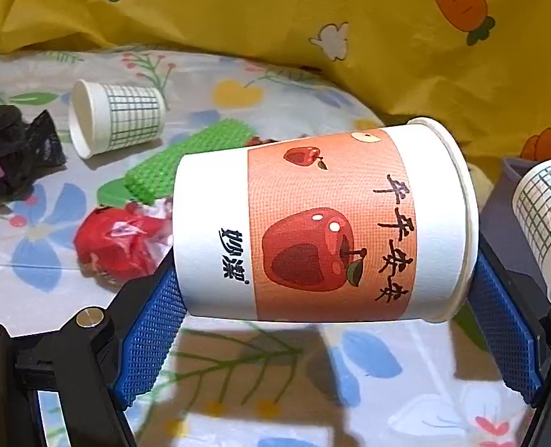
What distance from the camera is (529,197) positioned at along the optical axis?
19.0 cm

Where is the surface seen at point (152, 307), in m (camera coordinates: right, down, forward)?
(-0.031, 0.022, 0.094)

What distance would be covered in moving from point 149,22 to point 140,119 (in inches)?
9.24

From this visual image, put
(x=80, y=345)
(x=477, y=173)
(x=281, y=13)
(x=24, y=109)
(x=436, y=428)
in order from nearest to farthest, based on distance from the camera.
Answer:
(x=80, y=345)
(x=436, y=428)
(x=24, y=109)
(x=281, y=13)
(x=477, y=173)

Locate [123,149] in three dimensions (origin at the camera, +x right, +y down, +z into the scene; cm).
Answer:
(-14.5, -6.3, 34.6)

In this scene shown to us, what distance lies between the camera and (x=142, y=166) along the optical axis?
0.303m

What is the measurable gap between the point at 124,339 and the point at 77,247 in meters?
0.167

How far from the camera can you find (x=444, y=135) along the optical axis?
103 mm

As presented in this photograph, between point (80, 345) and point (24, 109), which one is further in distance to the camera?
point (24, 109)

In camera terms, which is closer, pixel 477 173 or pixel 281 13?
pixel 281 13

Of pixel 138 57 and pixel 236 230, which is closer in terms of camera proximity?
pixel 236 230

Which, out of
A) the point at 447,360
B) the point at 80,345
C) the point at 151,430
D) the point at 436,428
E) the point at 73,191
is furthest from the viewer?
the point at 73,191

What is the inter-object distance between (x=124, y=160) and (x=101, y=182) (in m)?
0.037

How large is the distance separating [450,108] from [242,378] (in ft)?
2.037

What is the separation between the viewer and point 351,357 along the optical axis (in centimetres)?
24.3

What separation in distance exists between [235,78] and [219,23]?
7.8 cm

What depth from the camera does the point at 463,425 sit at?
21.1 cm

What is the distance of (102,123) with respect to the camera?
11.53 inches

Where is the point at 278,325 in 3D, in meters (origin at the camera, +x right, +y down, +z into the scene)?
(0.001, 0.068, 0.253)

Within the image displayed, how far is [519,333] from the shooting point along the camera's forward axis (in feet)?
0.238

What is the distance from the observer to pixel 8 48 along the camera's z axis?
0.365 m

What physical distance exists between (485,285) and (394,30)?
54.9 cm

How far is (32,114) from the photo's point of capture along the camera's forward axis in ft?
1.108
